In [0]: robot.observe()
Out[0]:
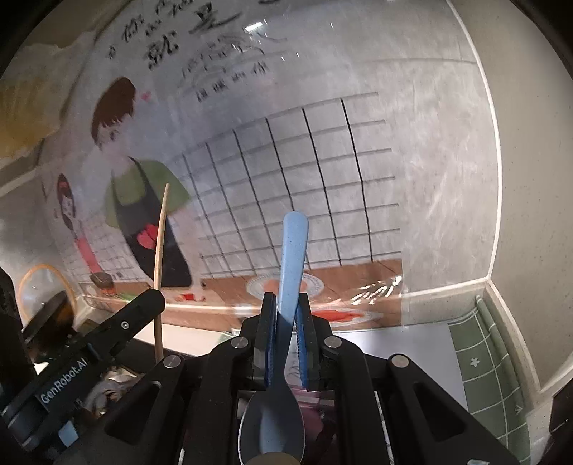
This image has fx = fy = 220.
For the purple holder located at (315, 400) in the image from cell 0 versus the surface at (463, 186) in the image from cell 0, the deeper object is the surface at (463, 186) in the image from cell 0.
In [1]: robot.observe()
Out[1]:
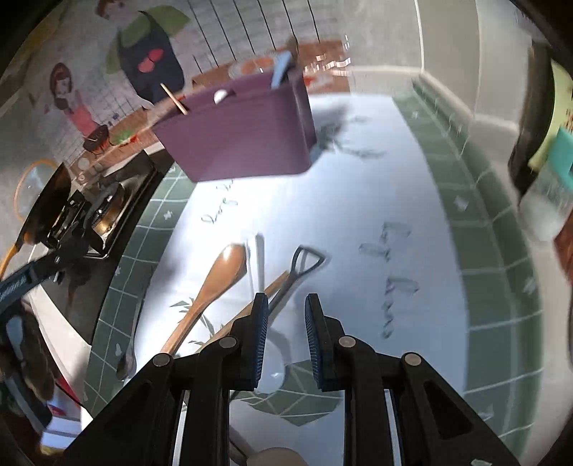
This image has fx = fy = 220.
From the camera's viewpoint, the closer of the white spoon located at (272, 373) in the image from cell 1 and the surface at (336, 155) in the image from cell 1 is the white spoon located at (272, 373) in the image from cell 1.
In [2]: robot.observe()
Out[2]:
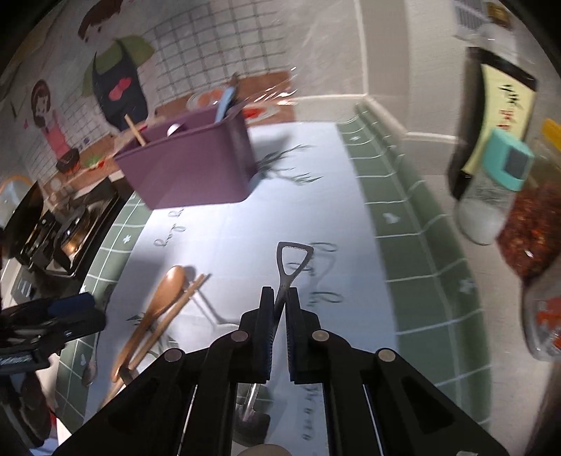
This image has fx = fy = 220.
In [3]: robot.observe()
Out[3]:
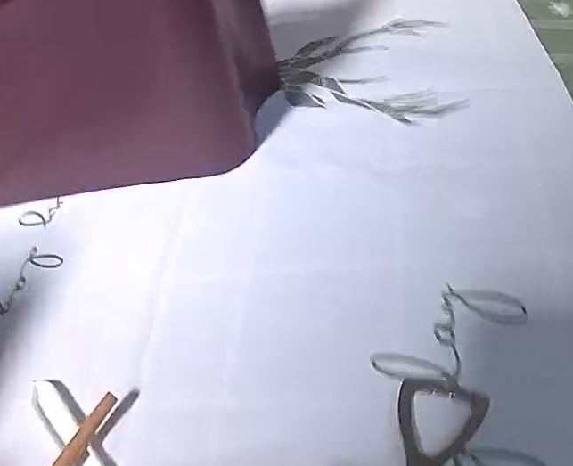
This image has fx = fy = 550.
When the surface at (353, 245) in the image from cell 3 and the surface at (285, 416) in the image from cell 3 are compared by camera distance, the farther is the surface at (353, 245) in the image from cell 3.
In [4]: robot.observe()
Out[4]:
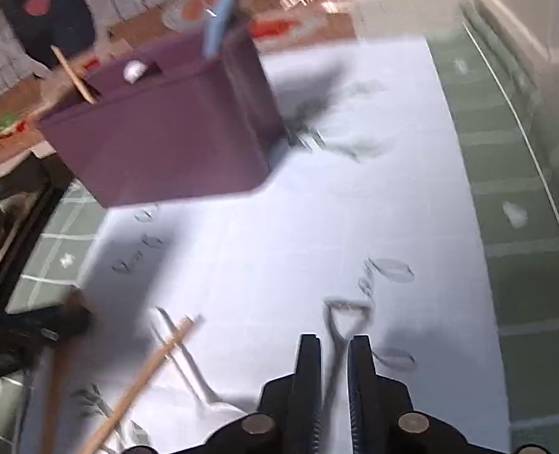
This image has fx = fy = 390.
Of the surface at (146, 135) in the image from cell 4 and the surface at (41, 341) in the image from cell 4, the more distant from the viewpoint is the surface at (146, 135) in the image from cell 4.
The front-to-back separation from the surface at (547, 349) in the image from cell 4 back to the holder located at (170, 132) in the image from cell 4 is 112 mm.
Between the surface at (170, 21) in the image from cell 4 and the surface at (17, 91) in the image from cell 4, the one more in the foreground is the surface at (170, 21) in the image from cell 4.
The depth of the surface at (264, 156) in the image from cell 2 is 325 mm.
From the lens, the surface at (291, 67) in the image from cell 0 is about 176 mm away.
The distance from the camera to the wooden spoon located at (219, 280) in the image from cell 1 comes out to 182 mm.
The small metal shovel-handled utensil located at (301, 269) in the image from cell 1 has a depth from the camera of 176 mm.
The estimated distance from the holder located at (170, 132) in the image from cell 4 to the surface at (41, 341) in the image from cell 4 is 155 mm.
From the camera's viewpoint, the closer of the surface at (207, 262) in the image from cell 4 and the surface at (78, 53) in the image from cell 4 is the surface at (207, 262) in the image from cell 4.
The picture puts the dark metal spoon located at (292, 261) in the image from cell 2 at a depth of 194 mm.
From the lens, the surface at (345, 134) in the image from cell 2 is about 340 mm away.
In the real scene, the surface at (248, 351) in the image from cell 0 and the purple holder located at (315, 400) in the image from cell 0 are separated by 109 mm, point to point.
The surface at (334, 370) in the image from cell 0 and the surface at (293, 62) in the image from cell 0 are 256 mm apart.
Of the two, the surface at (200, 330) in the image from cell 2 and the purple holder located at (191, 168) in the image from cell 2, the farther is the purple holder located at (191, 168) in the image from cell 2.
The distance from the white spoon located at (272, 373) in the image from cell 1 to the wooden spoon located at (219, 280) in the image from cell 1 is 89 mm.
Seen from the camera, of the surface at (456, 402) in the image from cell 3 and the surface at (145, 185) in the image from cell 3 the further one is the surface at (145, 185) in the image from cell 3.
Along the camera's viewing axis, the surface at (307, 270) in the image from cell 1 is 174 mm out.
